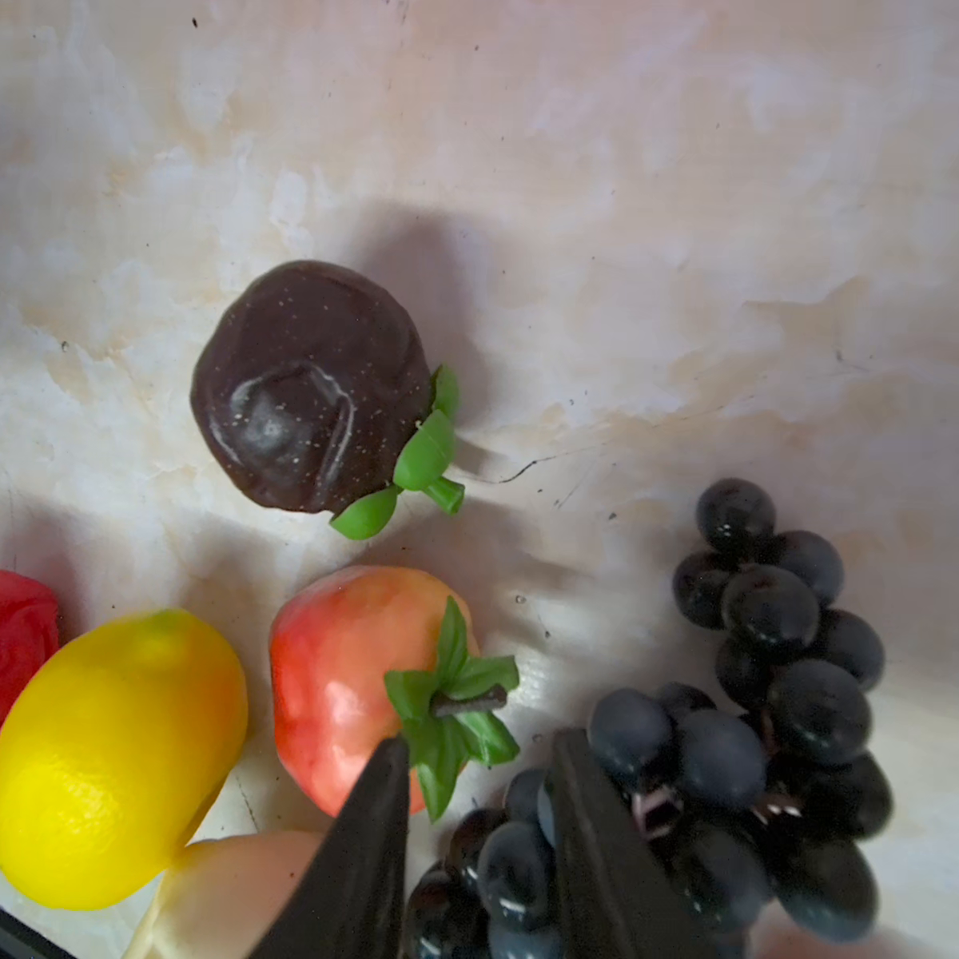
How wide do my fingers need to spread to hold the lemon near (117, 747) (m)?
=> 0.060 m, roughly.
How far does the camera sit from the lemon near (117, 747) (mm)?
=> Depth: 141 mm.
